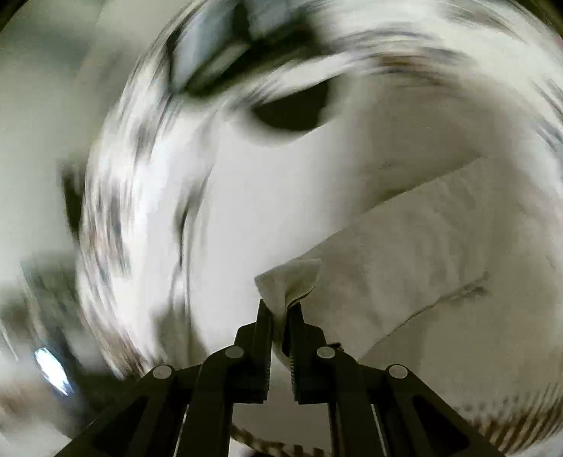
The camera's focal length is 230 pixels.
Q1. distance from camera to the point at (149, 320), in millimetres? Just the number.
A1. 293

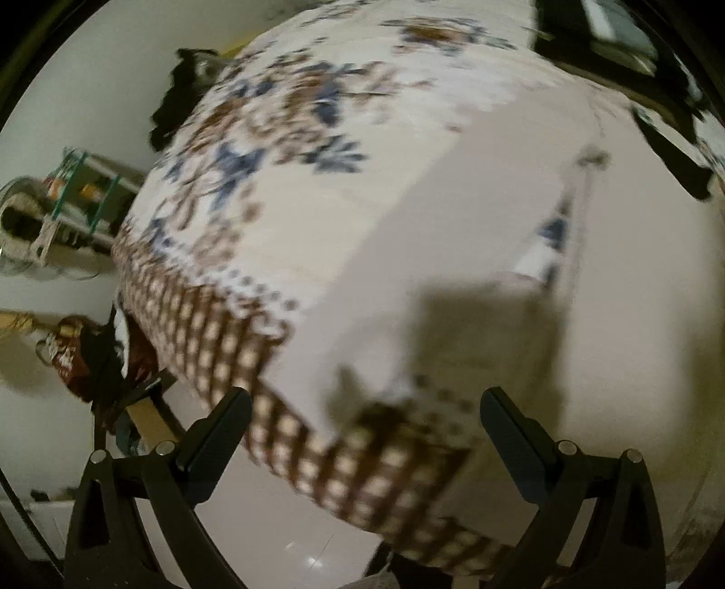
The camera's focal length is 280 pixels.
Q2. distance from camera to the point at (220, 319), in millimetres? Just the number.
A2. 254

